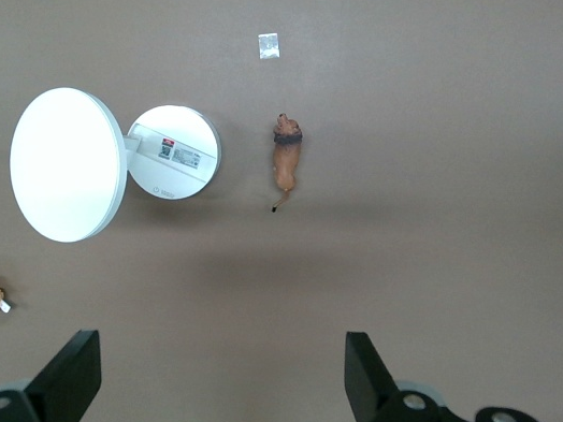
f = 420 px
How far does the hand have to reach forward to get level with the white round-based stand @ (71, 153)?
15.6 cm.

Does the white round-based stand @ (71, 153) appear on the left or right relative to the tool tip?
Left.

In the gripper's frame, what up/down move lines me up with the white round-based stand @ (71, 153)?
Up 7.2 cm.

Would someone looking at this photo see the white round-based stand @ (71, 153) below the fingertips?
No.

